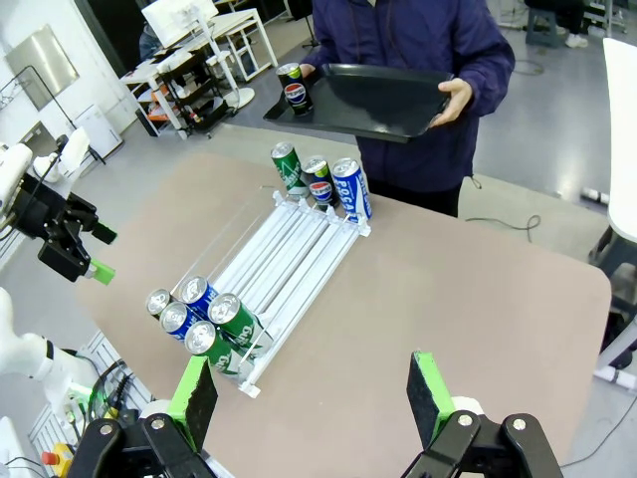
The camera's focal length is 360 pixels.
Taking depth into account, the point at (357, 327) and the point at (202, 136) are 260.5 centimetres apart.
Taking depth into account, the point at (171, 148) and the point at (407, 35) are 266.5 centimetres apart.
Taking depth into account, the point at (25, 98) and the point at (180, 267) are 339.1 centimetres apart.
